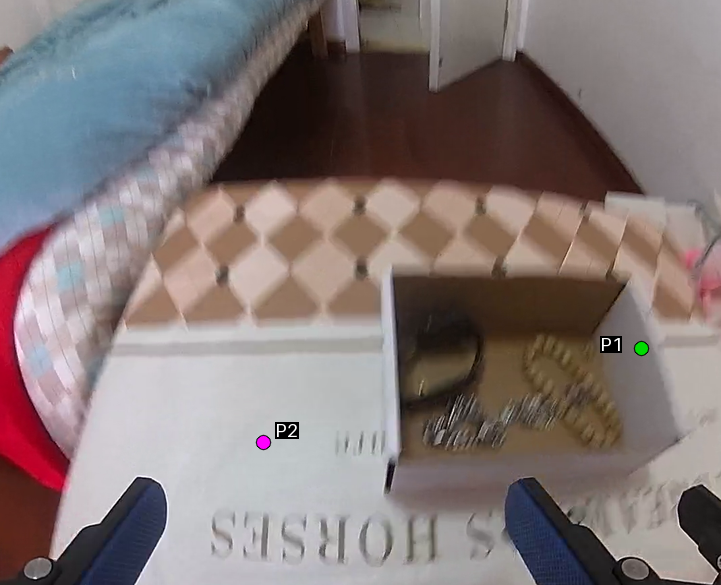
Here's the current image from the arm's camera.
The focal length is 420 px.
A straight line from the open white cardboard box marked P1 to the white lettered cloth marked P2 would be 11 in long.
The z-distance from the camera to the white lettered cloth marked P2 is 10 in.
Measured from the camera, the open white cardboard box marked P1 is 9 in away.
